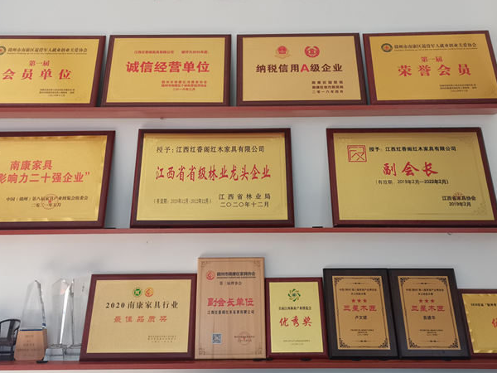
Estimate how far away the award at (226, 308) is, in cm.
182.8
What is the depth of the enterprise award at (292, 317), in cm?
182.2
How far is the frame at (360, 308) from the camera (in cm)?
175.3
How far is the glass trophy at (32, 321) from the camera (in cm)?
177.9
